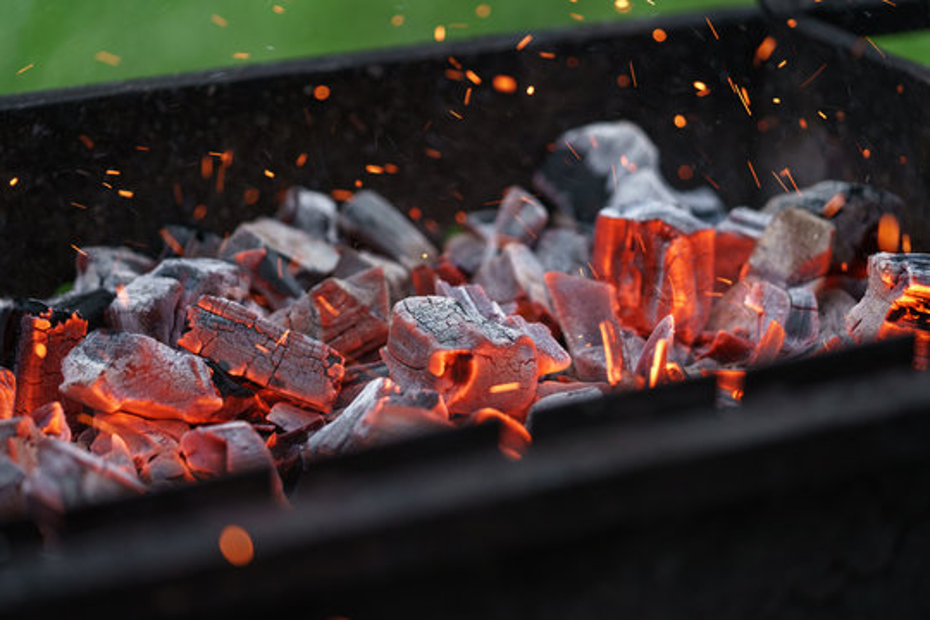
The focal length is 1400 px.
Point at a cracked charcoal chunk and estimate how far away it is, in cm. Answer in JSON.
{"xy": [140, 378], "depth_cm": 56.9}
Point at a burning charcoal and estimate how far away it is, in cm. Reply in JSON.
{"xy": [264, 352], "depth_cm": 59.0}
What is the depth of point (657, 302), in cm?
65.1
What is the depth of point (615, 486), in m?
0.383
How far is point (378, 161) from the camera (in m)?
0.774
